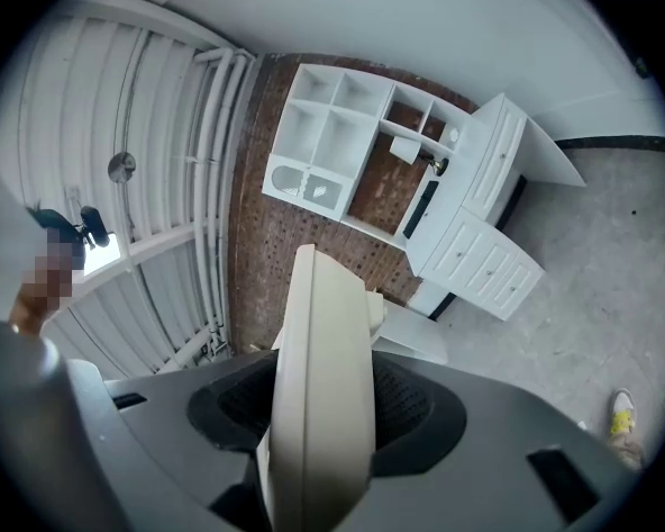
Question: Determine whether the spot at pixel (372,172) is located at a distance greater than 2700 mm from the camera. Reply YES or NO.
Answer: NO.

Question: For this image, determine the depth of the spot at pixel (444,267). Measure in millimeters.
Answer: Around 791 mm.

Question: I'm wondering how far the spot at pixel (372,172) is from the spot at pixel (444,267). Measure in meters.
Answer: Somewhere around 0.930 m.

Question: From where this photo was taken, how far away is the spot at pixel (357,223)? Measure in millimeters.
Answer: Roughly 1287 mm from the viewpoint.

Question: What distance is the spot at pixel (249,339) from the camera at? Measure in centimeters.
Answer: The camera is 277.8 cm from the spot at pixel (249,339).

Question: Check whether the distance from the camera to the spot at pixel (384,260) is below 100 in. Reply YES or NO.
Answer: YES.

